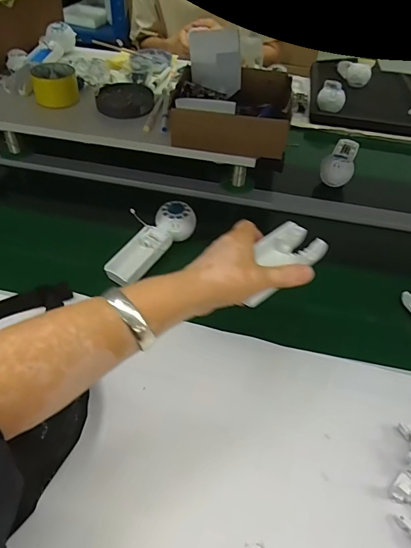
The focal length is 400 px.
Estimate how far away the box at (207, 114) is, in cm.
75.0
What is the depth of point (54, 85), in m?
0.78
